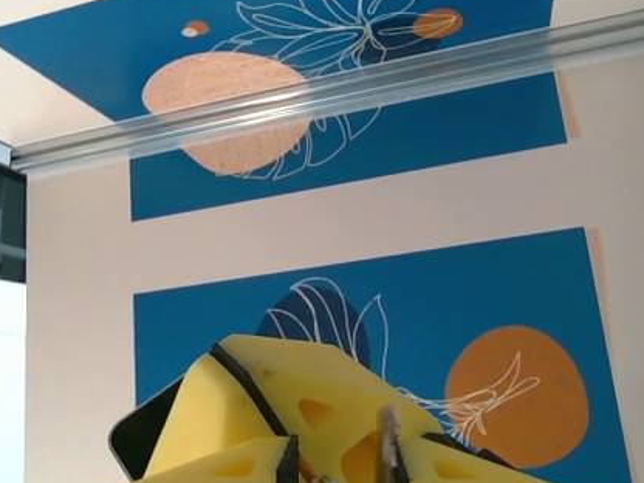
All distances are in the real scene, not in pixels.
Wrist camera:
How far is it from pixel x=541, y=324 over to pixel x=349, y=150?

Around 33.3 cm, point to point.

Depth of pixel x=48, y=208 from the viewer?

Looks like 96.1 cm.

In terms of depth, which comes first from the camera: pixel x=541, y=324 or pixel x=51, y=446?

Looks like pixel x=541, y=324.

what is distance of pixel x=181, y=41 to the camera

Maybe 71.3 cm.

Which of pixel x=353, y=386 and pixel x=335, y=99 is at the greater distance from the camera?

Pixel x=335, y=99.

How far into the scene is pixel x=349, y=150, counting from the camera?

About 82.6 cm.

